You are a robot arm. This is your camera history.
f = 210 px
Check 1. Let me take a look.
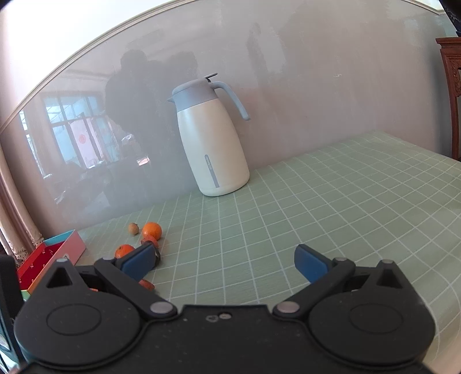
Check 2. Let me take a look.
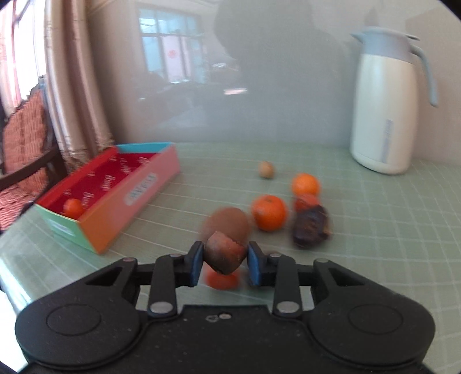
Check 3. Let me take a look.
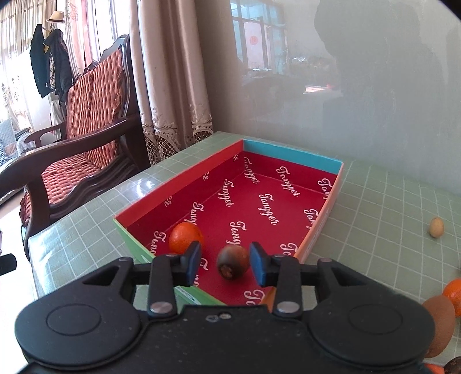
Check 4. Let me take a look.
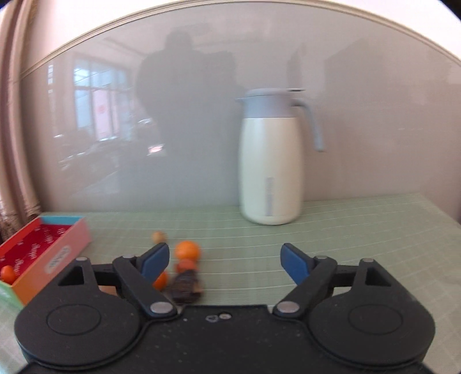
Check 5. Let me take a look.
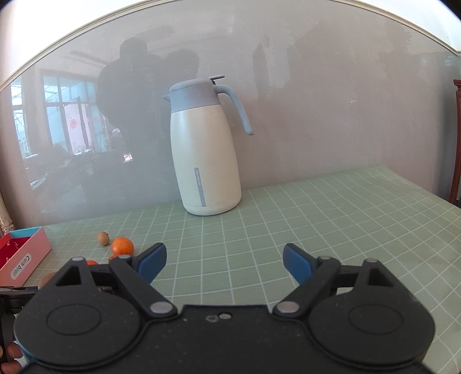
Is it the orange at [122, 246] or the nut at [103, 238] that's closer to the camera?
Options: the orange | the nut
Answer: the orange
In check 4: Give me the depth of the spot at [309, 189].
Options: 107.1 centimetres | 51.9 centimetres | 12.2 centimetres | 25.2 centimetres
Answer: 51.9 centimetres
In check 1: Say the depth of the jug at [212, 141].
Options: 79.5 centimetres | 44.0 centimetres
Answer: 44.0 centimetres
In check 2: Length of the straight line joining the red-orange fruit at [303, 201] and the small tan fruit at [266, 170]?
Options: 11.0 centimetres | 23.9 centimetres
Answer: 11.0 centimetres
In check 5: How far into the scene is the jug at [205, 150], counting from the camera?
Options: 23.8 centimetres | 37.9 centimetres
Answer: 37.9 centimetres
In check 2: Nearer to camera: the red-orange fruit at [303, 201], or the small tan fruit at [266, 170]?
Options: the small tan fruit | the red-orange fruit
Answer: the red-orange fruit
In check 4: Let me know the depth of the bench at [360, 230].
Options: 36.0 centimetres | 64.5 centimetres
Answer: 36.0 centimetres
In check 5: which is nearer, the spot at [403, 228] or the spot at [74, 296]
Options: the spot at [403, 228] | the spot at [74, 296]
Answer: the spot at [74, 296]
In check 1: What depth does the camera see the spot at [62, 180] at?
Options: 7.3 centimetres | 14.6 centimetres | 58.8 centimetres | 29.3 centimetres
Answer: 58.8 centimetres
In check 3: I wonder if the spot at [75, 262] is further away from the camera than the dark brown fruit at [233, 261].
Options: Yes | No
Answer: Yes
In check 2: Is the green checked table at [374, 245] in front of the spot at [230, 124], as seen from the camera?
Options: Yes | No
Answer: Yes
